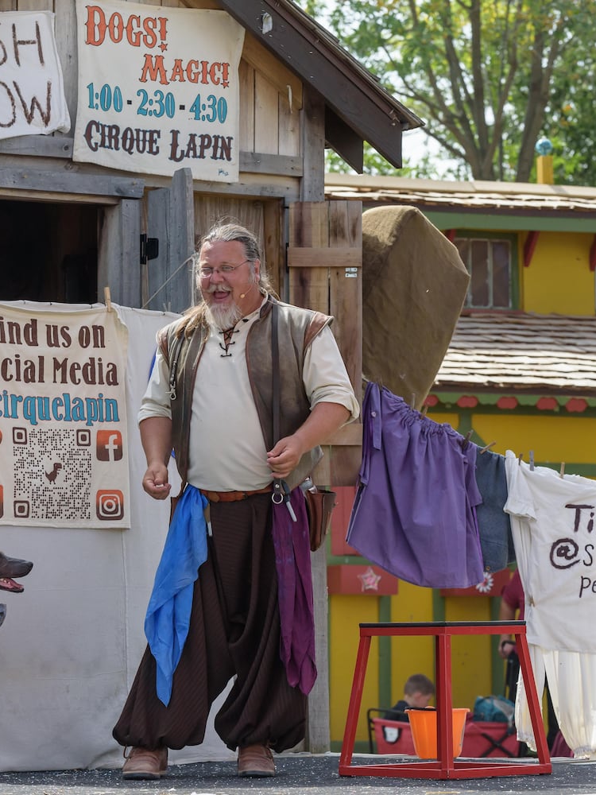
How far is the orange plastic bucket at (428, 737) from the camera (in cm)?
1741.6
